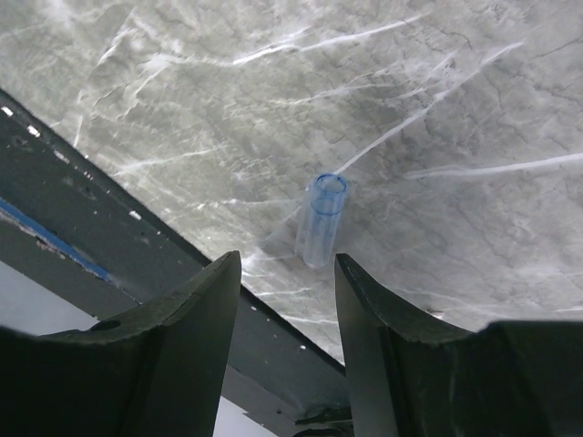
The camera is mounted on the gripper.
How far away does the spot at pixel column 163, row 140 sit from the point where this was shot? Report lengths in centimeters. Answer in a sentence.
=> The camera is separated from the spot at pixel column 163, row 140 by 13.7 cm.
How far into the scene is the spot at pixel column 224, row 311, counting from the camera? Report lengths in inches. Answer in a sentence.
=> From where the picture was taken, the spot at pixel column 224, row 311 is about 4.8 in away.
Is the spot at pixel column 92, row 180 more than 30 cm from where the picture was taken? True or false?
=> false
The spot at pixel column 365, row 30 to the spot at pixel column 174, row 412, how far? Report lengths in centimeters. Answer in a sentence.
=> The distance separating the spot at pixel column 365, row 30 and the spot at pixel column 174, row 412 is roughly 10.5 cm.
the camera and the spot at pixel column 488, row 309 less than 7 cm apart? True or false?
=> false
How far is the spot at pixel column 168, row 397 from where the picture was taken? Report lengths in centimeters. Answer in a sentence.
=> From where the picture was taken, the spot at pixel column 168, row 397 is about 7.2 cm away.
